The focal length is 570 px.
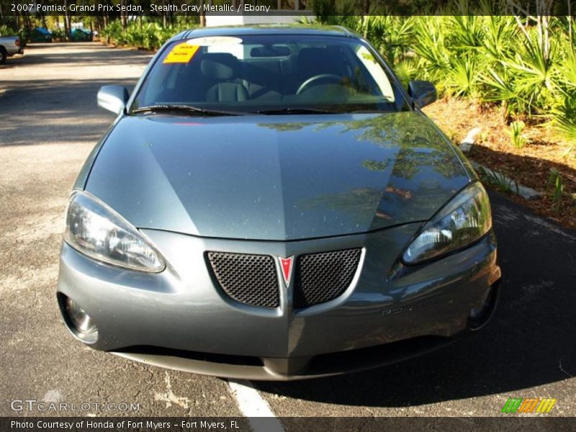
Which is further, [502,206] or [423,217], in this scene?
[502,206]

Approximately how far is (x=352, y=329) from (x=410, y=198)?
2.02 feet

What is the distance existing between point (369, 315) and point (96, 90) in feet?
42.9

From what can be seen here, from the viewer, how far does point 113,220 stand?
2.26 meters

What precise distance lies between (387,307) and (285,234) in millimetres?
462

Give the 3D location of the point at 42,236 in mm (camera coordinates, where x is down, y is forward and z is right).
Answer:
(155, 4301, -1861)

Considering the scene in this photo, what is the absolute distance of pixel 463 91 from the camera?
852 cm

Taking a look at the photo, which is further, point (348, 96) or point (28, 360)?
point (348, 96)

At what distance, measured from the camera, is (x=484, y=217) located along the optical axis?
8.08ft

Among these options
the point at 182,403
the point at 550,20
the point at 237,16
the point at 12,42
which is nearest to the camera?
the point at 182,403

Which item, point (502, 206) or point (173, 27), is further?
point (173, 27)

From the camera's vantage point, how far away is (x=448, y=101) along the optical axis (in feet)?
29.7

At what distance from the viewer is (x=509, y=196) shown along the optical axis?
17.1 feet

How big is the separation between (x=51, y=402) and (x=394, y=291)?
1534mm

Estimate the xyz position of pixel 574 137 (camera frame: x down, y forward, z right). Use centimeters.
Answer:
(-81, 582, 294)

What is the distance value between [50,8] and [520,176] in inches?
2910

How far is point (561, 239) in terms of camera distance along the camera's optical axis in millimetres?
4207

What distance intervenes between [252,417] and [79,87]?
45.2 feet

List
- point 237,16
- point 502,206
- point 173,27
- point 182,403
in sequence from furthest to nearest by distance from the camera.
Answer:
point 173,27 > point 237,16 > point 502,206 > point 182,403

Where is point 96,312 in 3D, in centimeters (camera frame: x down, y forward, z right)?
(37, 215, -72)

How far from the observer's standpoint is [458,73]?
845 cm

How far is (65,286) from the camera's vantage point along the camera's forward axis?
2.25 metres

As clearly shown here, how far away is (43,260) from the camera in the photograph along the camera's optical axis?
389 centimetres
